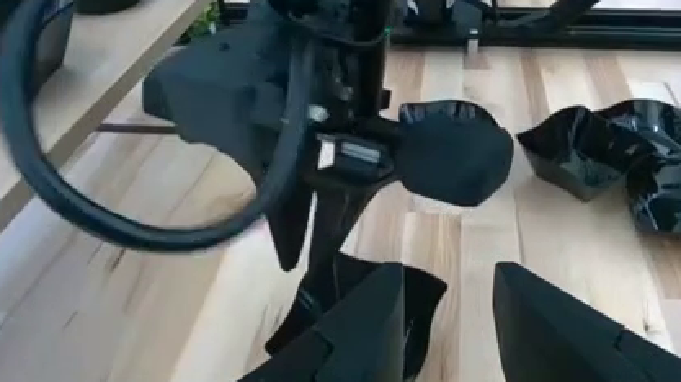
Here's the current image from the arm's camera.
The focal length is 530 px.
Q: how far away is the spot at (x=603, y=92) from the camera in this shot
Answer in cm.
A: 53.2 cm.
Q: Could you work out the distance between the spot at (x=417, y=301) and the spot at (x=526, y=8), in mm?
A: 467 mm.
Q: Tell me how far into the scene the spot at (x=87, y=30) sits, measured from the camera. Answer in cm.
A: 37.8 cm.
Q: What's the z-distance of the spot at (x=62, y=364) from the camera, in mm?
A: 355 mm.
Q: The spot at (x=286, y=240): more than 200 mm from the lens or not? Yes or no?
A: Yes.
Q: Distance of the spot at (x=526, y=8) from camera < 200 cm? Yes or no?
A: Yes.
